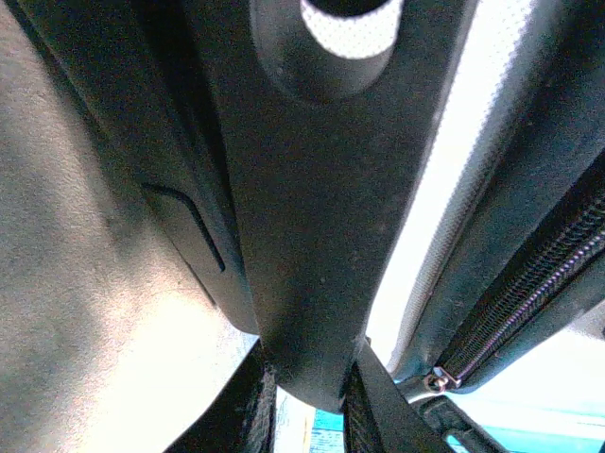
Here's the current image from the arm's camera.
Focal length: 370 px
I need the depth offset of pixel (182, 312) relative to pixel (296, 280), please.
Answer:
Pixel (182, 312) is farther by 6.6 cm.
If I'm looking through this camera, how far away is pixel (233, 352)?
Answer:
Approximately 18.1 cm.
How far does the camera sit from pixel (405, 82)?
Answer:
Estimated at 3.6 cm.
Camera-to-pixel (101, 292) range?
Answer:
8.5 cm or so.
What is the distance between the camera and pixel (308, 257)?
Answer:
Somewhere near 5.5 cm.
